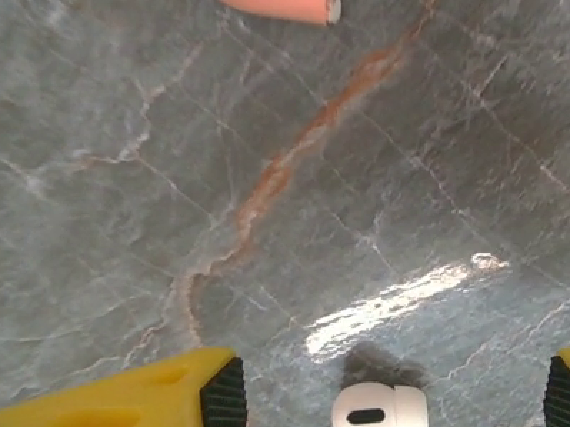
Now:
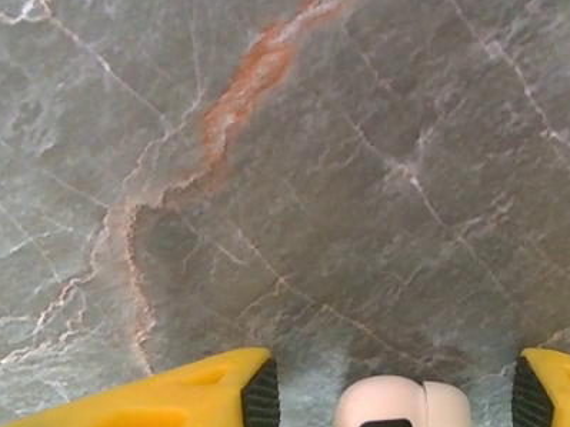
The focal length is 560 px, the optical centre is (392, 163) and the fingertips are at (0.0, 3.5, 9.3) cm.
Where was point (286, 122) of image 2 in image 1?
[289, 214]
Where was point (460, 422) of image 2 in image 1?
[420, 411]
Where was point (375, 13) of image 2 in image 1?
[340, 145]
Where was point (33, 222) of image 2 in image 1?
[124, 289]
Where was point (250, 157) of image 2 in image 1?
[267, 238]
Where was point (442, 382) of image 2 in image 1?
[407, 385]
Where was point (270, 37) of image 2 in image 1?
[276, 162]
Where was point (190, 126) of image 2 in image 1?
[228, 220]
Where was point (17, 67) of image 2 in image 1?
[117, 190]
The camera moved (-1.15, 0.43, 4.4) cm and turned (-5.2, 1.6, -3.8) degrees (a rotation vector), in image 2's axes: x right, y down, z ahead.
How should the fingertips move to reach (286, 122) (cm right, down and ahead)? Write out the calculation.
In image 1: (289, 214)
Lens distortion: small
With the camera's turn undone = (289, 214) rotated by (5.2, -1.6, 3.8) degrees = (272, 156)
Shift in y = 156 - 122 = 34 px
Pixels from centre = 156 - 163 = -7 px
Depth = (focal length · move down - pixels from centre · move ahead) / shift = (560 · 0.43 - (-7) · 4.4) / 34 = (240.8 - (-30.8)) / 34 = 271.6 / 34 = 8.0 cm
Right of the camera = (x - centre x) · depth / focal length = (286 - 392) · 8.0 / 560 = -1.5 cm
Down from the camera = (y - centre y) · depth / focal length = (122 - 163) · 8.0 / 560 = -0.6 cm
From the fingertips = (right, down, depth) - fingertips = (-1.5, -0.6, 8.0) - (0.0, 3.5, 9.3) = (-1.5, -4.1, -1.3) cm
Between the fingers? no
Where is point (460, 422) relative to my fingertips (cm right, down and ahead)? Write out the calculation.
In image 1: (420, 411)
Lens distortion: small
With the camera's turn undone = (420, 411) rotated by (5.2, -1.6, 3.8) degrees = (389, 353)
Shift in x = 389 - 460 = -71 px
Pixels from centre = 389 - 392 = -3 px
Depth = (focal length · move right - pixels from centre · move ahead) / shift = (560 · (-1.15) - (-3) · 4.4) / (-71) = (-644 - (-13.2)) / (-71) = -630.8 / (-71) = 8.9 cm
Right of the camera = (x - centre x) · depth / focal length = (460 - 392) · 8.9 / 560 = 1.1 cm
Down from the camera = (y - centre y) · depth / focal length = (422 - 163) · 8.9 / 560 = 4.1 cm
From the fingertips = (right, down, depth) - fingertips = (1.1, 4.1, 8.9) - (0.0, 3.5, 9.3) = (1.1, 0.6, -0.4) cm
Between the fingers? yes
